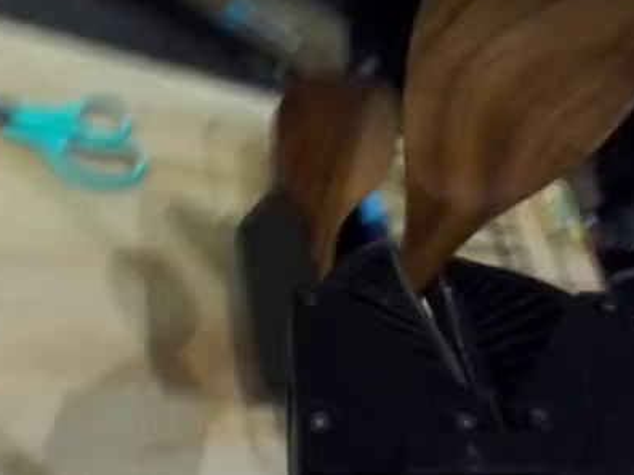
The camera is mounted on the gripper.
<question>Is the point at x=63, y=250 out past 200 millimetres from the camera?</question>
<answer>yep</answer>
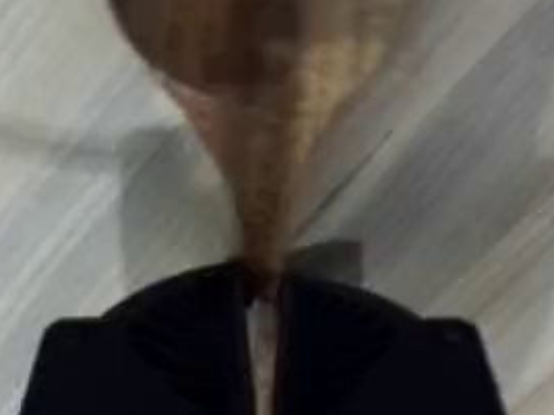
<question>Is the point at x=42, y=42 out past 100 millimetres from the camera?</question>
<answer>yep</answer>
